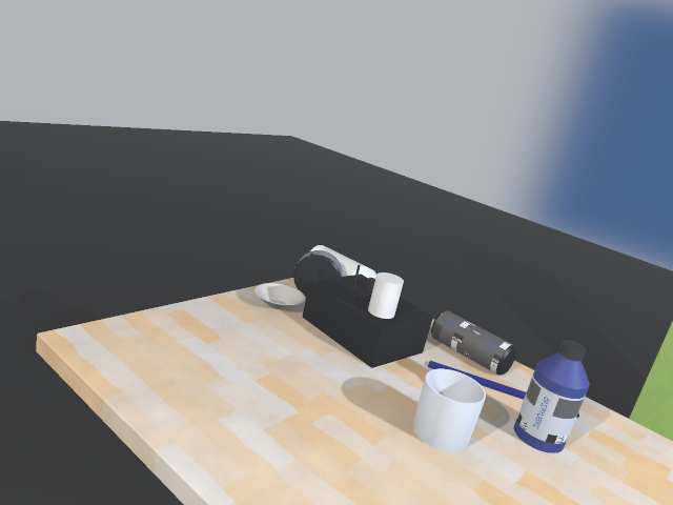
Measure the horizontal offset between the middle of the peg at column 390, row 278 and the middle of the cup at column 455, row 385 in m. 0.201 m
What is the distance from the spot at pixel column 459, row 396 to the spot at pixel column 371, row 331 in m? 0.159 m
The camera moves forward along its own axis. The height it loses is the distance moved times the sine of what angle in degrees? 19 deg
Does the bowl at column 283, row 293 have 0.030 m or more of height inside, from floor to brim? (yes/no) no
